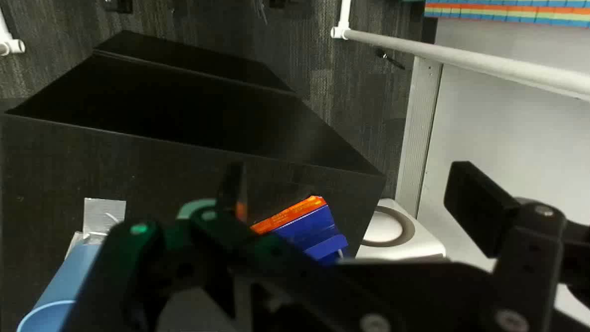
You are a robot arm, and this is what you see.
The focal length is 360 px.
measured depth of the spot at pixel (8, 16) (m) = 1.1
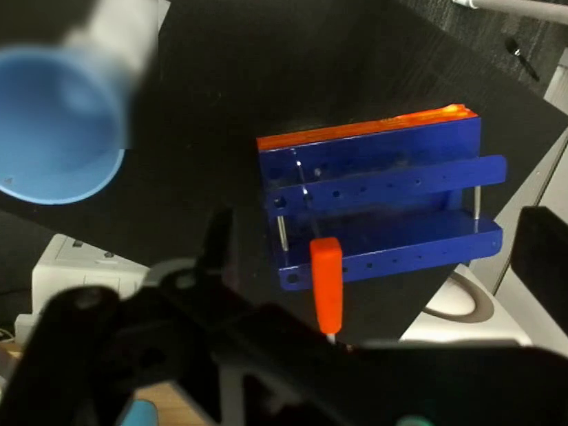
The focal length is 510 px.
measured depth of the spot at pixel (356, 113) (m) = 0.5
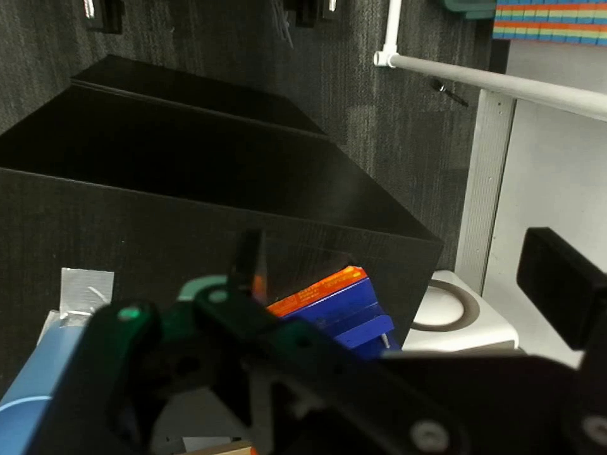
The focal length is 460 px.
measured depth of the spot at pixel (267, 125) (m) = 0.9
